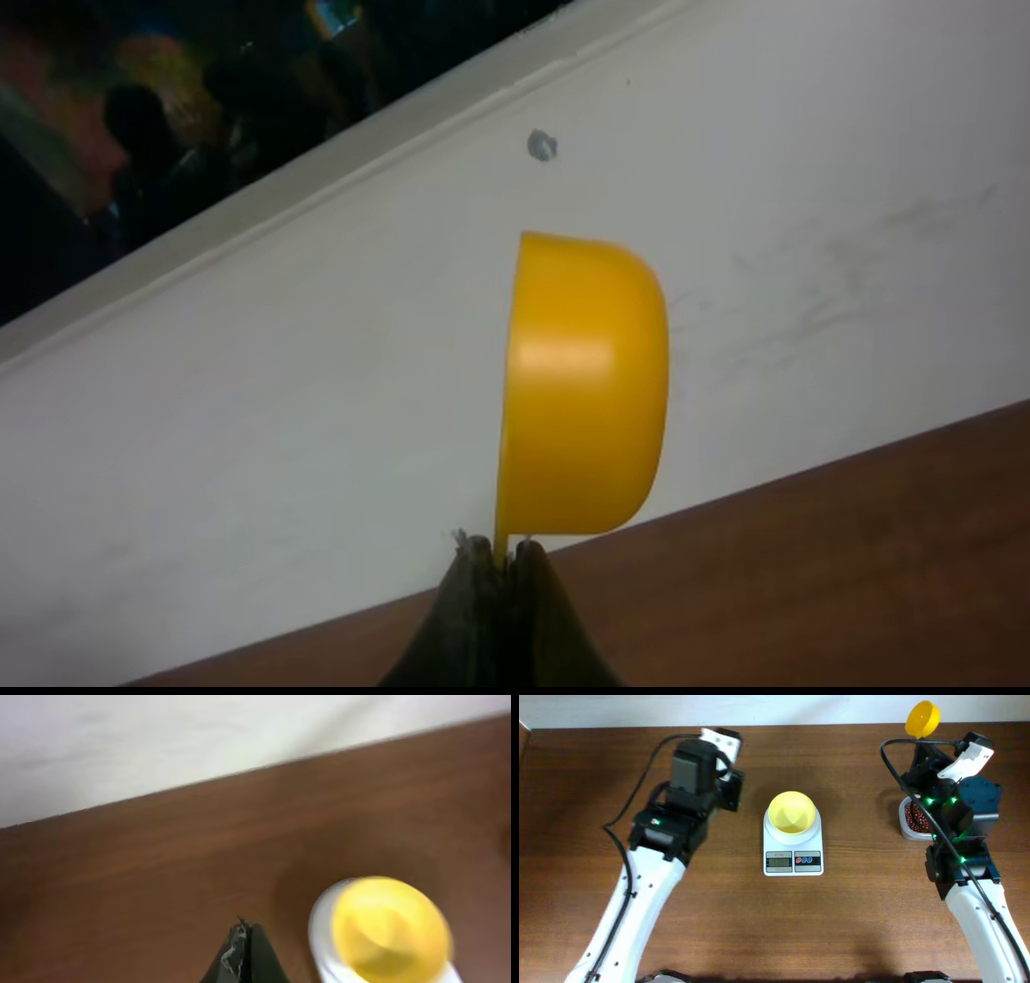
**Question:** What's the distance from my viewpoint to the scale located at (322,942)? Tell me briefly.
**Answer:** The camera sees the scale located at (322,942) at a depth of 34.8cm.

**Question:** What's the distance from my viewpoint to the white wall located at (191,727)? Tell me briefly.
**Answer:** The camera sees the white wall located at (191,727) at a depth of 43.3cm.

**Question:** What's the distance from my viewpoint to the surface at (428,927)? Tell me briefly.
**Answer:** The camera sees the surface at (428,927) at a depth of 31.5cm.

